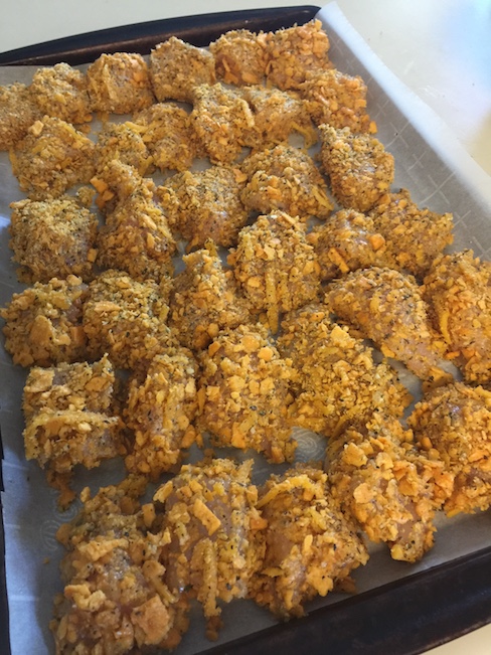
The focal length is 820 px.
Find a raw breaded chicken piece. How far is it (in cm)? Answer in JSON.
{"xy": [210, 533], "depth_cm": 27.7}
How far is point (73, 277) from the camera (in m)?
0.342
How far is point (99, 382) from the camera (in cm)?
30.9
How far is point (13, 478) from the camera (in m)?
0.297
